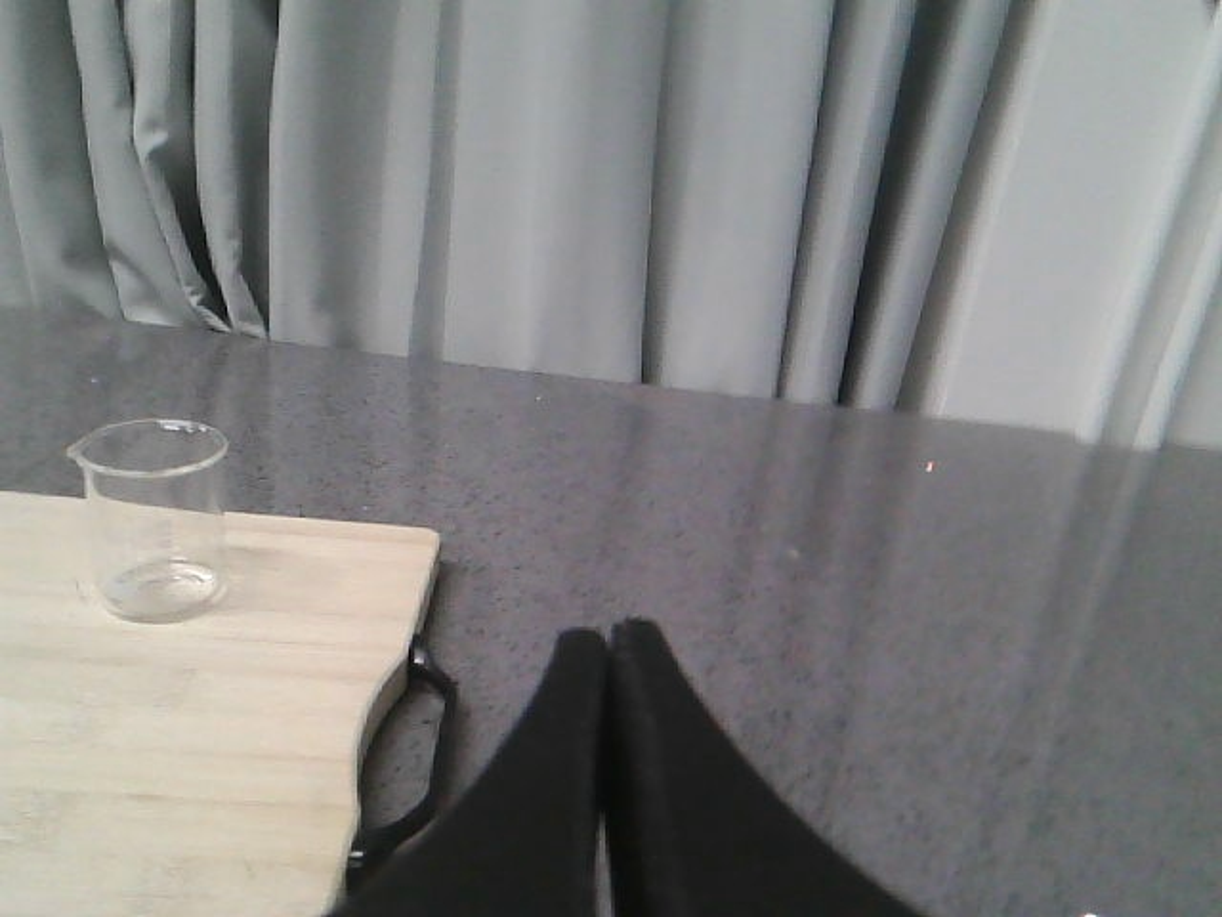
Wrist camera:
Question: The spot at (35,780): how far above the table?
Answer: ~18 mm

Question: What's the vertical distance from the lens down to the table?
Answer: ~217 mm

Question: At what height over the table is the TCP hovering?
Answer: ~147 mm

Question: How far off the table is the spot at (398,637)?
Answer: ~18 mm

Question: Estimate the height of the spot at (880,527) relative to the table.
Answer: ~0 mm

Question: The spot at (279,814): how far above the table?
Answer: ~19 mm

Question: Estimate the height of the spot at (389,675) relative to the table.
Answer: ~18 mm

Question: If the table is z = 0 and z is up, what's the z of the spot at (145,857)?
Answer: ~19 mm

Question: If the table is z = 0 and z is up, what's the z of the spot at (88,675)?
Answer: ~18 mm

